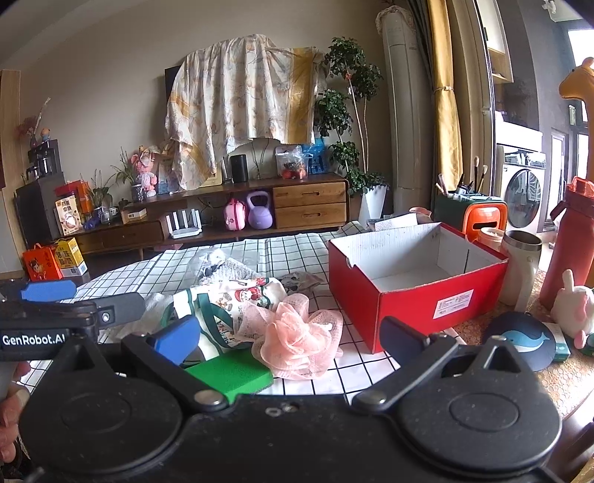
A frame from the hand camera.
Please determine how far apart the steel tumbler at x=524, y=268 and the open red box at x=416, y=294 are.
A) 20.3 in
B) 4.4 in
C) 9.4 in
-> C) 9.4 in
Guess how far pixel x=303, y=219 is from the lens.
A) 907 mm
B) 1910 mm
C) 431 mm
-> B) 1910 mm
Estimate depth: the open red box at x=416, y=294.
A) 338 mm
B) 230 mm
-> A) 338 mm
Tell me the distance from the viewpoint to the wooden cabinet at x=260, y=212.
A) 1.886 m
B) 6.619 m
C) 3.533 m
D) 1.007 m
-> A) 1.886 m
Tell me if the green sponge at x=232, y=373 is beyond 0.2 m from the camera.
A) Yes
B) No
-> A) Yes
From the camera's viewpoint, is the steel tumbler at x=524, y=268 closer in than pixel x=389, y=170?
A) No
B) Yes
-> B) Yes
